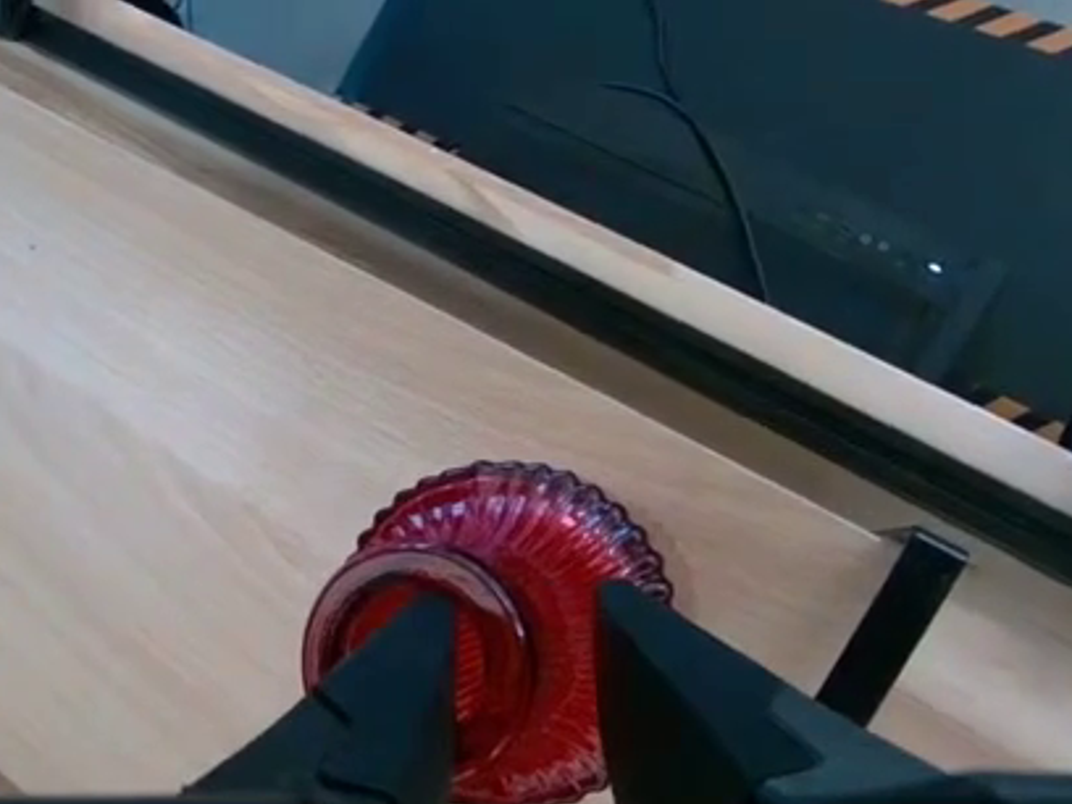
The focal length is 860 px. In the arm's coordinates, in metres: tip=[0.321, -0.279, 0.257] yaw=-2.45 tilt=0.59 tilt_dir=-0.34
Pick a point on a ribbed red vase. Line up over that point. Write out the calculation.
Ribbed red vase: pixel (508, 537)
Where the gripper would land: (524, 616)
Gap right in the picture ≈ -0.002 m
Gap up in the picture ≈ 0.010 m
Picture right, in the arm's axes = (cos(yaw), sin(yaw)) = (cos(-2.45), sin(-2.45)) = (-0.770, -0.638)
Picture up, in the arm's axes = (-sin(yaw), cos(yaw)) = (0.638, -0.770)
Move = gap right × picture right + gap up × picture up = -0.002 × (-0.770, -0.638) + 0.010 × (0.638, -0.770) = (0.008, -0.006) m
Goal = tip + move = (0.321, -0.279) + (0.008, -0.006) = (0.329, -0.285) m
Distance to move = √(0.008² + (-0.006)²) = 0.010 m
Lined up to begin with (within 0.02 m)? 0.010 < 0.02, so yes
